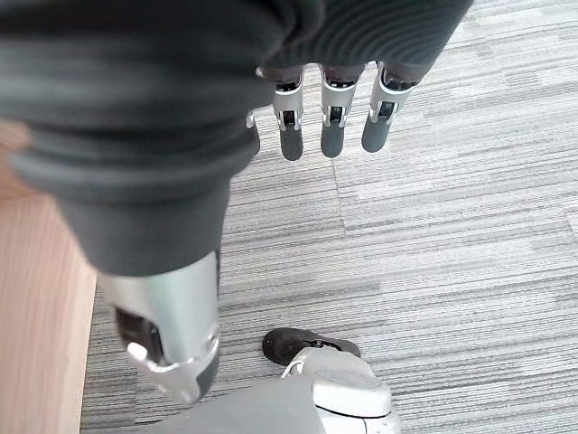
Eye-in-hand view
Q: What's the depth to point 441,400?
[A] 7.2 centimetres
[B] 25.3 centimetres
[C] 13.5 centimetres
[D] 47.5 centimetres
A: [D]
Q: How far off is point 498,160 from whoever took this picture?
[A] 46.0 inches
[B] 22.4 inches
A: [B]
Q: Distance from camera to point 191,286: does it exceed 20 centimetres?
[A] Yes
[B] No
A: [B]
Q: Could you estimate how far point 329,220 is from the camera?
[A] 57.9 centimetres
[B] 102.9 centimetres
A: [A]
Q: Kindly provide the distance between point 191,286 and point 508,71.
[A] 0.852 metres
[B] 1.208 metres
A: [A]
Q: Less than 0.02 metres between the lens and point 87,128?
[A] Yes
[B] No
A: [B]
